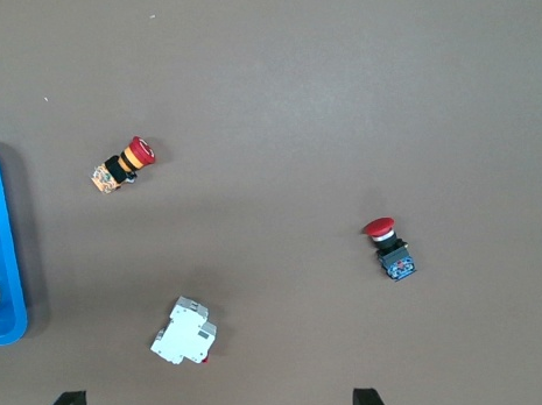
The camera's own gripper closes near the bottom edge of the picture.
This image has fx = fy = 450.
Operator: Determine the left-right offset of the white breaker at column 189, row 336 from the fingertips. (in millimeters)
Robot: 64 mm left
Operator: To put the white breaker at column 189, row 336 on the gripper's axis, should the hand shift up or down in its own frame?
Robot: down
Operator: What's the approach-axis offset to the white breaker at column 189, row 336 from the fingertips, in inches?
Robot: 16 in
